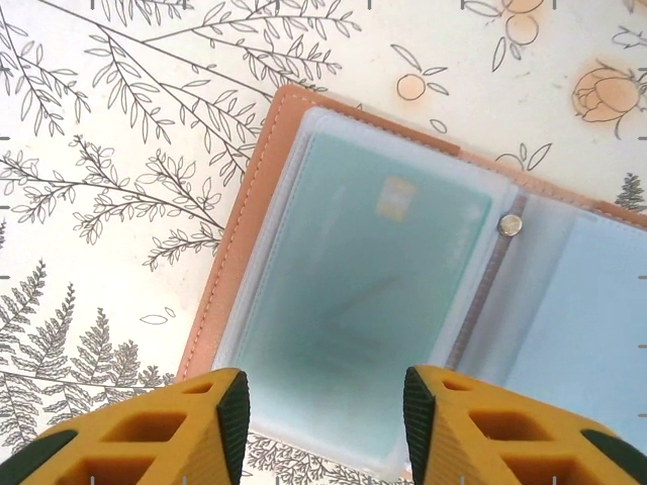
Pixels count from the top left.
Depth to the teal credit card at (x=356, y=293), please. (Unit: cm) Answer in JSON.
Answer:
{"value_cm": 11.6}
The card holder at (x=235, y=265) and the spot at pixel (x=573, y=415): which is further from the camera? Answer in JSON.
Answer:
{"value": "card holder at (x=235, y=265)"}
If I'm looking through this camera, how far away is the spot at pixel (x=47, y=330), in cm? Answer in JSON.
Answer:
{"value_cm": 13.5}
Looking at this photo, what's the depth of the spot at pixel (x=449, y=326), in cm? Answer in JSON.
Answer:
{"value_cm": 11.8}
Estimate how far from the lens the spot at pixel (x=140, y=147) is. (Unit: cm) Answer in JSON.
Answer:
{"value_cm": 12.8}
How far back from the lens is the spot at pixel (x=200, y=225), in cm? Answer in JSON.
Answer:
{"value_cm": 12.9}
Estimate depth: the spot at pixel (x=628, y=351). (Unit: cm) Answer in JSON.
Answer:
{"value_cm": 11.5}
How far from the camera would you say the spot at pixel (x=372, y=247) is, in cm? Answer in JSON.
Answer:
{"value_cm": 11.5}
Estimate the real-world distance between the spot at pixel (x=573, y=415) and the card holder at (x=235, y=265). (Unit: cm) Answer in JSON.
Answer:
{"value_cm": 9.6}
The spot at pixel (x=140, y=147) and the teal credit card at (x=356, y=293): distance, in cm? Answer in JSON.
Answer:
{"value_cm": 8.4}
